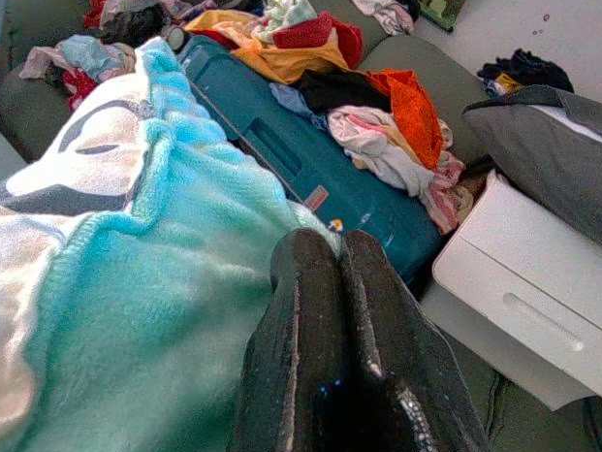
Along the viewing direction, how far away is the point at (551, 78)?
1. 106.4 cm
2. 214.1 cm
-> 1
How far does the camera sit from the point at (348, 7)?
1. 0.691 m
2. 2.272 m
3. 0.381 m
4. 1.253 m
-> 4
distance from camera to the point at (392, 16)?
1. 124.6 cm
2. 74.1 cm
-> 1
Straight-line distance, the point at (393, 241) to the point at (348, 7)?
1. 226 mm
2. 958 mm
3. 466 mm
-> 2
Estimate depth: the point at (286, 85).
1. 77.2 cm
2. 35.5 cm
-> 1
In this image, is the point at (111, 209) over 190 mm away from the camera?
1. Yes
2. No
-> 2
